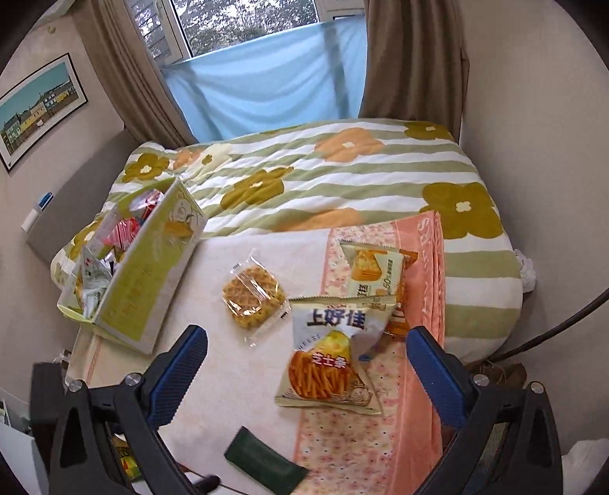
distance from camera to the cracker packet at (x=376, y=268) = 26.8 cm
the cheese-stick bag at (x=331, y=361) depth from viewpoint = 20.5 cm
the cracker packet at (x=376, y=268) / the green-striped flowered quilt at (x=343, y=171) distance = 63.8 cm
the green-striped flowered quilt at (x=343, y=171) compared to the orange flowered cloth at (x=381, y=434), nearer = The orange flowered cloth
